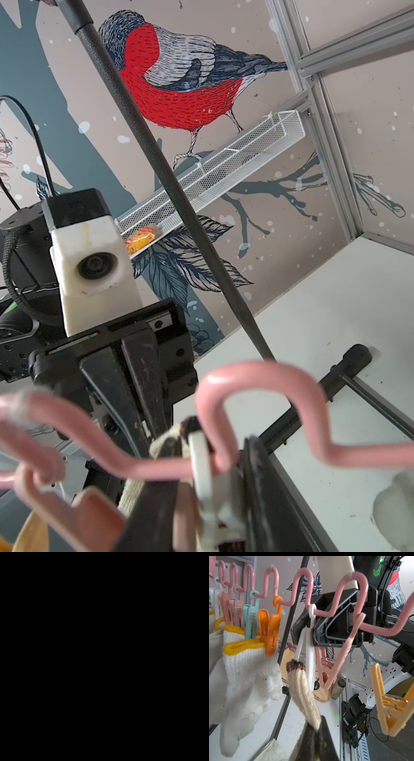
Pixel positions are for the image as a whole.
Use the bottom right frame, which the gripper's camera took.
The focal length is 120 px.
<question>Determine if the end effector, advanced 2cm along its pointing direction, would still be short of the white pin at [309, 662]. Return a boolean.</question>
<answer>True</answer>
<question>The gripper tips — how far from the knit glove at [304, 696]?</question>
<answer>1.2in.</answer>
